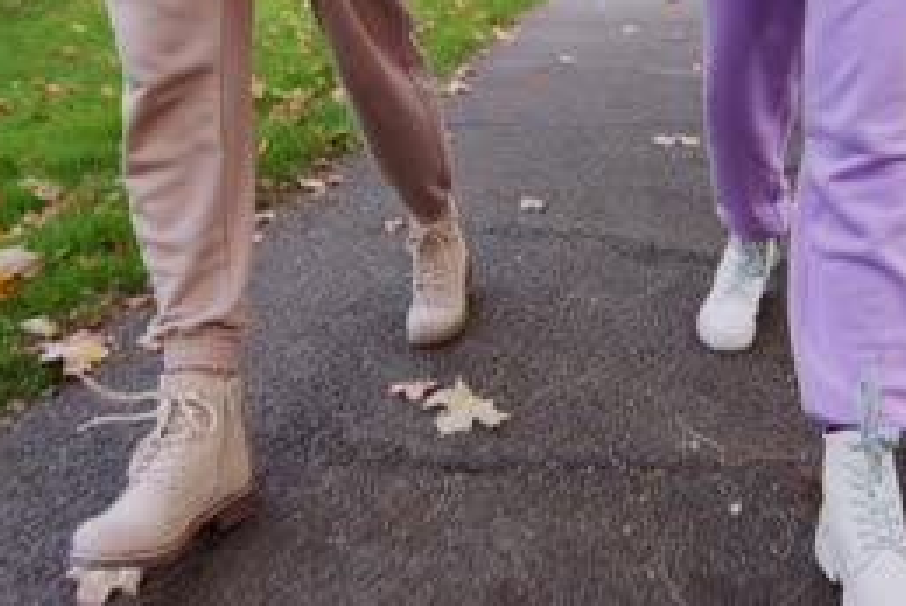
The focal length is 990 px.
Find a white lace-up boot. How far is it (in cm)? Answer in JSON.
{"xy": [879, 551], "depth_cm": 78.2}
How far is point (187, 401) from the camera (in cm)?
86.0
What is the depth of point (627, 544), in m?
0.88
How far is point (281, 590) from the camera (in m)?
0.84
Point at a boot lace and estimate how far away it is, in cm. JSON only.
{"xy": [876, 478], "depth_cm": 79.7}
